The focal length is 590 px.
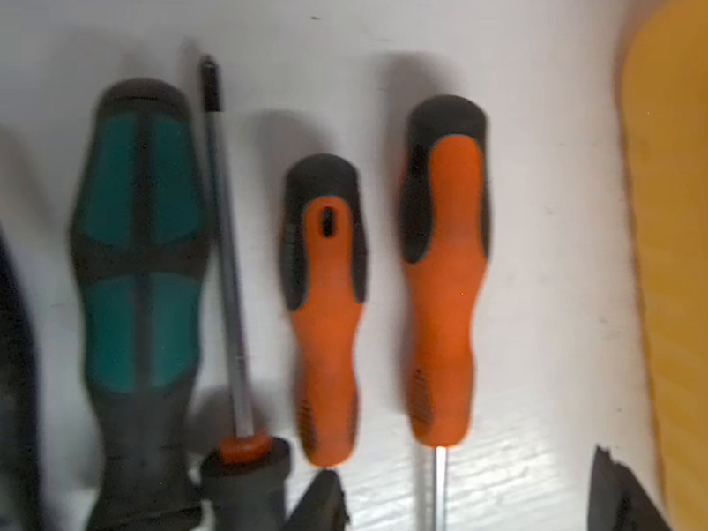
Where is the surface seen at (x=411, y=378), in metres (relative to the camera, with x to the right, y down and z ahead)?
(0.019, 0.032, 0.192)

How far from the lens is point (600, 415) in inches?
8.92

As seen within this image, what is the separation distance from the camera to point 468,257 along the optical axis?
0.174 meters

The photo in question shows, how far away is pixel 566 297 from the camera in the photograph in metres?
0.216

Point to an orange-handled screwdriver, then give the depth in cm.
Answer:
(446, 269), 17.4 cm

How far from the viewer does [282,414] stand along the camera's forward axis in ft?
0.641

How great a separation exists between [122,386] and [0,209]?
2.19 inches

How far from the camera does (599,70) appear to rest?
0.684 ft

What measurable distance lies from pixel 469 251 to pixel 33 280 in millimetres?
115

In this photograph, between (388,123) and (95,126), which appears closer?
(95,126)

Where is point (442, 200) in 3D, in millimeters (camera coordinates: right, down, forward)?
(26, -18, 170)

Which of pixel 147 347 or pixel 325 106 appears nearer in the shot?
pixel 147 347

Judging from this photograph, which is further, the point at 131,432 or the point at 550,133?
the point at 550,133

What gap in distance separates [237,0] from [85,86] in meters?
0.046

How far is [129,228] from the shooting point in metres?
0.150

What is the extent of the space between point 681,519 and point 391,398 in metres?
0.122

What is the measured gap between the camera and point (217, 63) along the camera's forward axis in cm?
17.7

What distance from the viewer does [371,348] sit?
20.0cm
